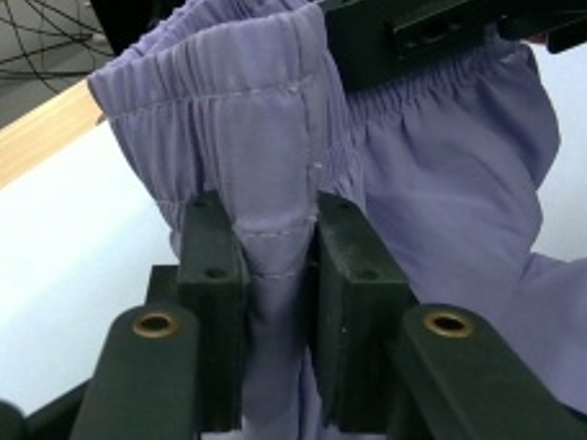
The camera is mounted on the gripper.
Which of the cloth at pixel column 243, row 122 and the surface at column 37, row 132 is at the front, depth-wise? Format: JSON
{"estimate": "cloth at pixel column 243, row 122"}
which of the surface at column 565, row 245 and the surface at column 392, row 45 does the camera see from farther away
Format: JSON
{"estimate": "surface at column 565, row 245"}
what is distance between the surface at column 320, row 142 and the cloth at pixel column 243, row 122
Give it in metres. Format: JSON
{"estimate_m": 0.014}
